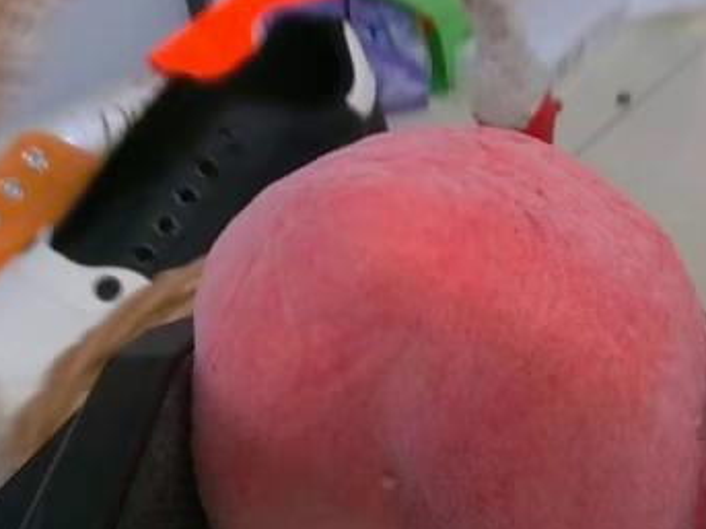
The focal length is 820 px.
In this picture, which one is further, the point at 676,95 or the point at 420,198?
the point at 676,95

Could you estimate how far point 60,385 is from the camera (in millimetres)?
232

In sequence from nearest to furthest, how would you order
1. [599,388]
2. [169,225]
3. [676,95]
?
1. [599,388]
2. [169,225]
3. [676,95]

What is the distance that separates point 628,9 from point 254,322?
2.275 ft

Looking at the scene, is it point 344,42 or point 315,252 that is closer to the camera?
point 315,252

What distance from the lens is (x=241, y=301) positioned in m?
0.08

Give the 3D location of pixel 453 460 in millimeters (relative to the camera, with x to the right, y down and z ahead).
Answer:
(9, 17, 72)

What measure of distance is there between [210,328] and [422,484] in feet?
0.09

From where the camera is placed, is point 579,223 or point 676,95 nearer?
point 579,223

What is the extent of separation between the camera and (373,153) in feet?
0.29

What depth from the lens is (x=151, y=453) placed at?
0.230ft

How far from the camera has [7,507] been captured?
6.6 cm

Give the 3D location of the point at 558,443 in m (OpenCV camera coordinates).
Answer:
(0.018, 0.016, 0.071)

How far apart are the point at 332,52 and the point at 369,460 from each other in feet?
1.22

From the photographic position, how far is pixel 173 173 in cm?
37.1

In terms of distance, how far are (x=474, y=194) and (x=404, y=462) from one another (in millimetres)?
27

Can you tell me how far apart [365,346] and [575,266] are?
21 millimetres

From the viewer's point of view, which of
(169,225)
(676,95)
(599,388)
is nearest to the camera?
(599,388)

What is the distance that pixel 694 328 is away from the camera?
0.265 ft

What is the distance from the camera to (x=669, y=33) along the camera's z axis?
2.195ft

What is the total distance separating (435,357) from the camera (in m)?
0.07

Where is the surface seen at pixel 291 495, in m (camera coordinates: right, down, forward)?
(-0.006, 0.022, 0.078)
